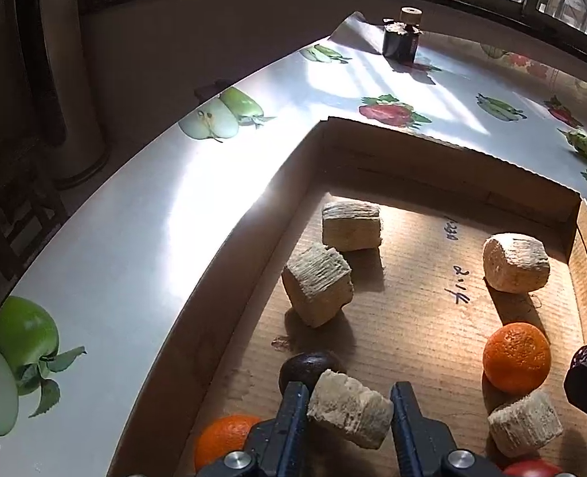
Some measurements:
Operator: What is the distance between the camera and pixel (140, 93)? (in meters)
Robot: 1.555
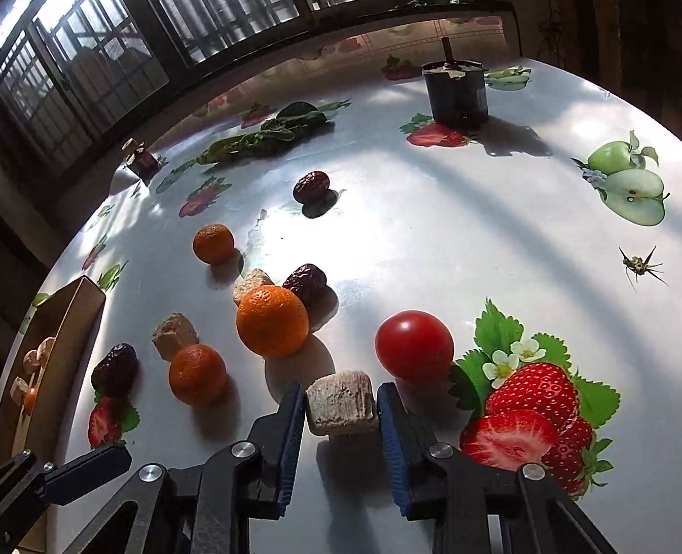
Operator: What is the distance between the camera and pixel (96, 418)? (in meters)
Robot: 0.168
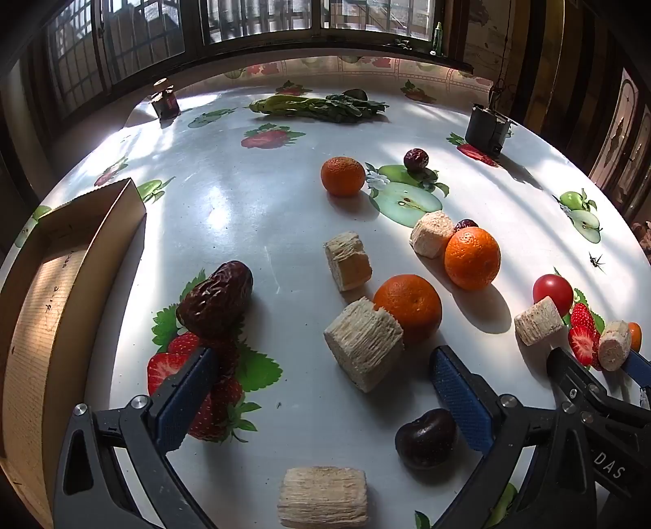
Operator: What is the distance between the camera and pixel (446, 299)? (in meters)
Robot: 0.130
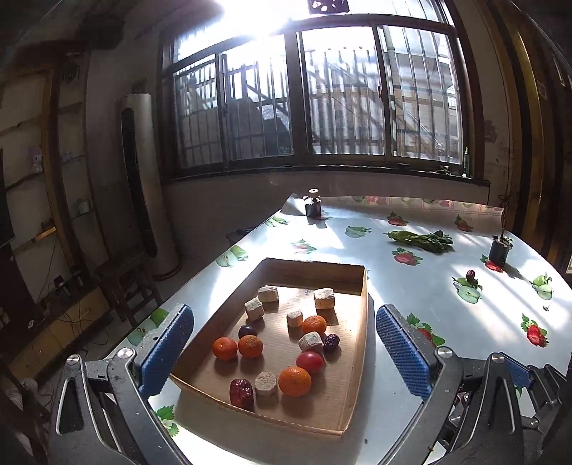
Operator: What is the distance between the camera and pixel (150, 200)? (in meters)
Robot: 1.620
